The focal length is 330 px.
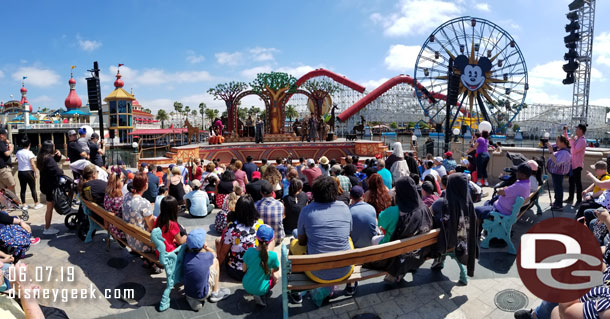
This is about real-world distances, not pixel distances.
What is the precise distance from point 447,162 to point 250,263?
6.35 m

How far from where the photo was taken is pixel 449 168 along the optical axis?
8.07 metres

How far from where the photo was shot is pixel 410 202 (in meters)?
3.34

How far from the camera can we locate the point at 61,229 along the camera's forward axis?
18.7ft

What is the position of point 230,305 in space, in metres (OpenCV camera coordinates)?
(-0.78, 1.52, 3.44)

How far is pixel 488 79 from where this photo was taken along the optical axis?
29.5 metres

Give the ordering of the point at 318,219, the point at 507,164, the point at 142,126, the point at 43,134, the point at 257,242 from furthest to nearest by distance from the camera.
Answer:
the point at 142,126, the point at 43,134, the point at 507,164, the point at 257,242, the point at 318,219

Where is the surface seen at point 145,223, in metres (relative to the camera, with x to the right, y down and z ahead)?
(-2.02, 0.81, 4.17)

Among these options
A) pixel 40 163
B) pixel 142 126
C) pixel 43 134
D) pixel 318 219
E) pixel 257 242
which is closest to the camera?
pixel 318 219

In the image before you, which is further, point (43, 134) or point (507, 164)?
point (43, 134)

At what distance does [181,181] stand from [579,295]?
643cm

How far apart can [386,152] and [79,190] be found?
1568 cm

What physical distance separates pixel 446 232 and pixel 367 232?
32.4 inches

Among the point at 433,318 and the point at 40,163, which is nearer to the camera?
the point at 433,318

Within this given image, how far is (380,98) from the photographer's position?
52.7 meters

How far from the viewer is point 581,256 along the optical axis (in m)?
2.55

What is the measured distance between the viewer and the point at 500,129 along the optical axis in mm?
32438

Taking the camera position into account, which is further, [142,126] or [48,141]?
[142,126]

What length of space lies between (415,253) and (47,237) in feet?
18.4

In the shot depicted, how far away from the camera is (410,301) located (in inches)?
134

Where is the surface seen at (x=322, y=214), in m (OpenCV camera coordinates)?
(0.16, 0.51, 3.06)

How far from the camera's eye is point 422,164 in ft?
32.8

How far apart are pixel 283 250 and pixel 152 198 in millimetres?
4973
